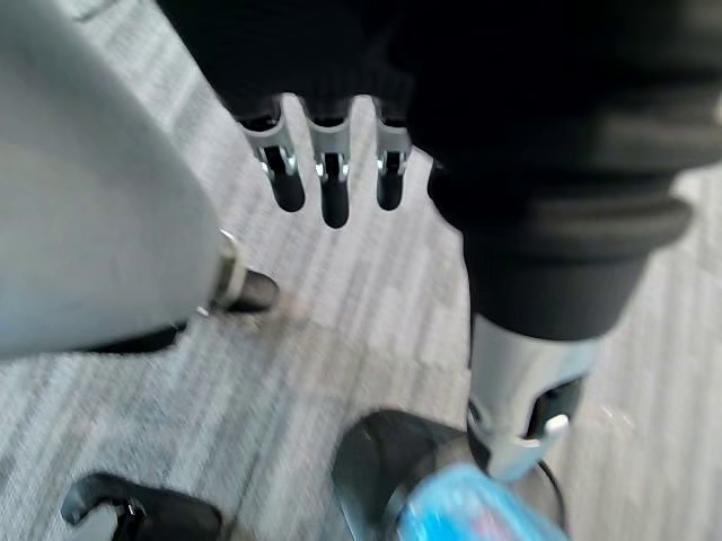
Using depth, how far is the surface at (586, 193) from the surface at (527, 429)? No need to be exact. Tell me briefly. Estimated: 0.07 metres.
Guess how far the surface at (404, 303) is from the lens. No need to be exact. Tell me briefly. Around 0.61 metres.
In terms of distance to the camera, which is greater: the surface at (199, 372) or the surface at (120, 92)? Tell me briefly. Looks like the surface at (199, 372).
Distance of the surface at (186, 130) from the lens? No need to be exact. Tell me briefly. 0.51 metres from the camera.
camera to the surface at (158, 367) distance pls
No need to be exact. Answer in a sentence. It's 0.46 metres away.
